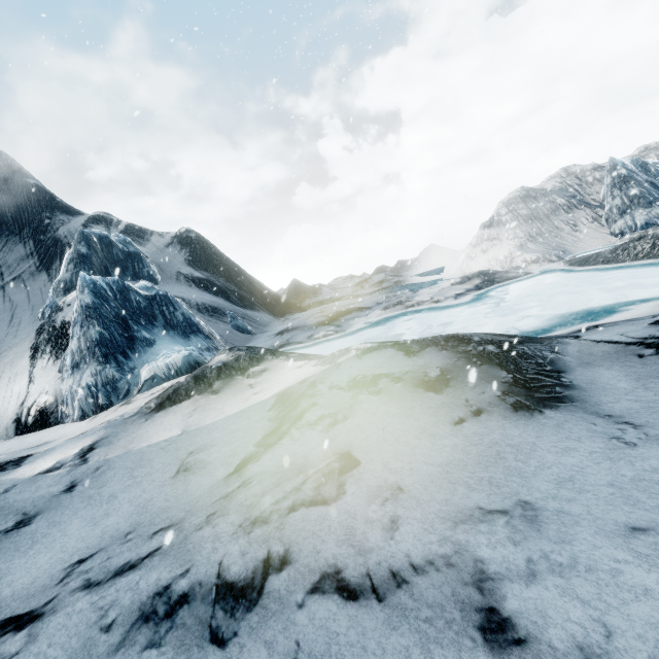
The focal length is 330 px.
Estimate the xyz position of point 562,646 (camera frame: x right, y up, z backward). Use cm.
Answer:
(125, -170, -177)

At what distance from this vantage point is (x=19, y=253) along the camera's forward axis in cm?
2717

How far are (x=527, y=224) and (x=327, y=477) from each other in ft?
80.1

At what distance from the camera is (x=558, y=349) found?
19.1ft

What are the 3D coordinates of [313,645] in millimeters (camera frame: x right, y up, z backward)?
(-105, -2069, -2160)

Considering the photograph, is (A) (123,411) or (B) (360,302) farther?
(B) (360,302)

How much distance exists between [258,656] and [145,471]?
14.7ft

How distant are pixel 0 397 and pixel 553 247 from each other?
95.6ft

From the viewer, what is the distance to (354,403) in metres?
5.25

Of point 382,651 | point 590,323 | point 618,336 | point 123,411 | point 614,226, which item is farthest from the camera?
point 614,226

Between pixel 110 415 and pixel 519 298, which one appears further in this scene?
pixel 519 298

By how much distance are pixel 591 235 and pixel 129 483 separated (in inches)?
1061

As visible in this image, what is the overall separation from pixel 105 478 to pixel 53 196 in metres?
38.0

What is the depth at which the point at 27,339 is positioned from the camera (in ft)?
55.3

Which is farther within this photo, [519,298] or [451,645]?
[519,298]

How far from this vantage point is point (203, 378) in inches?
367

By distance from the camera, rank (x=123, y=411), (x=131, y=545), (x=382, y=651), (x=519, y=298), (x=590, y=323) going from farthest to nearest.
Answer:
(x=519, y=298)
(x=123, y=411)
(x=590, y=323)
(x=131, y=545)
(x=382, y=651)

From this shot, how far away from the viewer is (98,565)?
3.50 metres

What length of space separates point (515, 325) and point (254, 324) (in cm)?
1696

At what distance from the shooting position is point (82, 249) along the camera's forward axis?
21.0 meters

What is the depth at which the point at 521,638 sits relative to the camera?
1853 mm

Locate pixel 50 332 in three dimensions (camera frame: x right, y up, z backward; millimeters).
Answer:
(-13340, -123, -15781)

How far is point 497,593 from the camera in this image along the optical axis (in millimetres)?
2100
